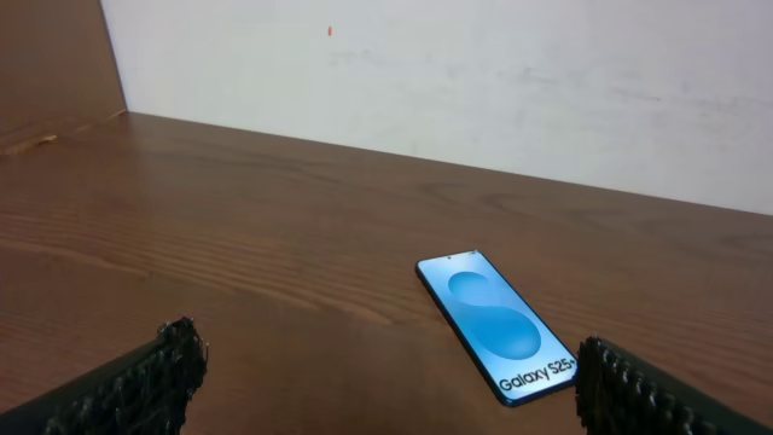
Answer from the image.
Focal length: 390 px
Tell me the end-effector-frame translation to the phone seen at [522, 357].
right by 10.2 cm; down by 15.3 cm; forward by 15.0 cm
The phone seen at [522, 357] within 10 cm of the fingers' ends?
no
